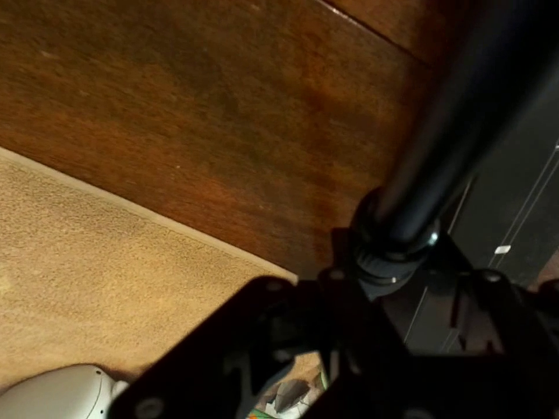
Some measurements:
- distance between the surface at (10, 105) and the surface at (305, 308) (centimetres): 23
- real distance the surface at (471, 288) to the surface at (310, 228) (centimetres): 24
- the surface at (10, 105) vs the surface at (301, 249) nearer: surface at (10, 105)
